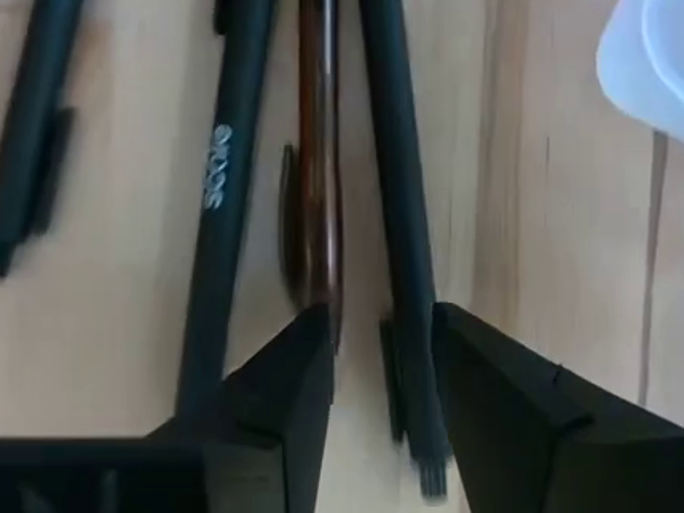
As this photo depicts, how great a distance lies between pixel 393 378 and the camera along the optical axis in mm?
125

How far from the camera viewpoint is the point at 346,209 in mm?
124

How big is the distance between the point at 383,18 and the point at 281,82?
1.09 inches

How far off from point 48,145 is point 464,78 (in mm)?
99

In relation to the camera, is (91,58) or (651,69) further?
(91,58)

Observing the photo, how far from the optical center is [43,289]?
0.12m

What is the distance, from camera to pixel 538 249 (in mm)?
127

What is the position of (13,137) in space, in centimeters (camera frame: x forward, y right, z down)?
(11.6, -7.4, -2.7)

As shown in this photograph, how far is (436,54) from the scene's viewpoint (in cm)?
12.4

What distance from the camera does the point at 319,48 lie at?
11.7 cm

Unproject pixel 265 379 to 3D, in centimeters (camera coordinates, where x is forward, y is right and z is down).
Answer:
(7.1, -1.0, 1.7)

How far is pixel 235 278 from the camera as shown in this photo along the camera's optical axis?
12.0 centimetres

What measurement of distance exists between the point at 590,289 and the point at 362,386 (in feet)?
0.20

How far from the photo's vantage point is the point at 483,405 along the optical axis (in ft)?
0.26

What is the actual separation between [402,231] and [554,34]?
0.203ft

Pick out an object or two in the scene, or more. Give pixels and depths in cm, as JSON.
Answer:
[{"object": "brown pen", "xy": [319, 134], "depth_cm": 11.8}, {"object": "shorter dark pen", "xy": [31, 102], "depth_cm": 11.5}]
